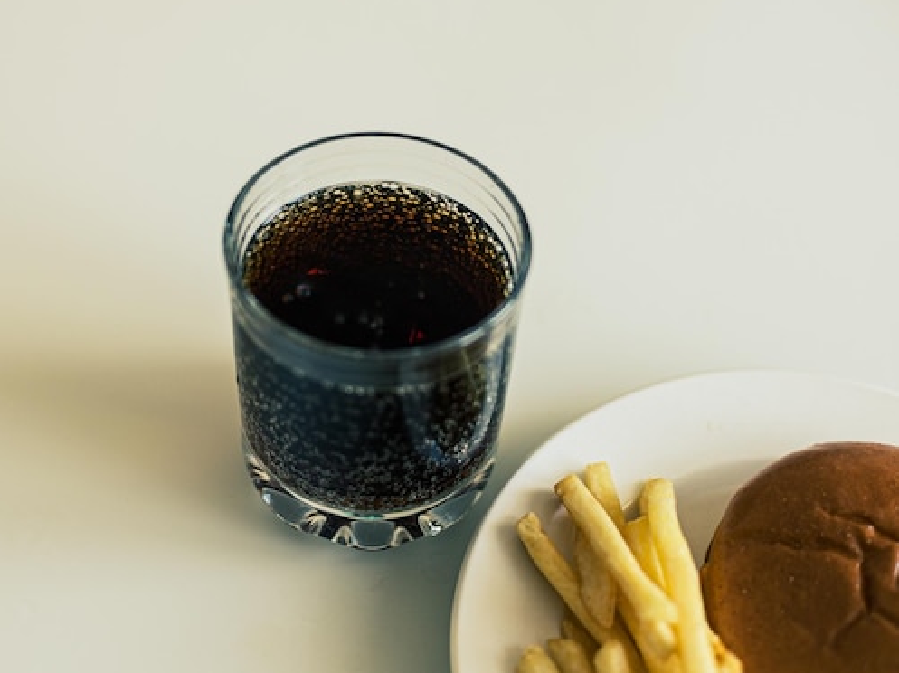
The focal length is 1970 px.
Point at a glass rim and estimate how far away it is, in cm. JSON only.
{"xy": [375, 351], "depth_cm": 51.2}
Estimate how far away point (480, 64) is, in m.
0.736
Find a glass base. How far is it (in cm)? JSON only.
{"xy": [366, 523], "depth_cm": 57.4}
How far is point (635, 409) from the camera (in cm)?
59.0
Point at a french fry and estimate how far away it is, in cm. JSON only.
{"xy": [619, 559], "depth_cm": 52.2}
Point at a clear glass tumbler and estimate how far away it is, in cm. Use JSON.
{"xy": [373, 331], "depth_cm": 54.6}
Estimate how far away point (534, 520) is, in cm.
55.4
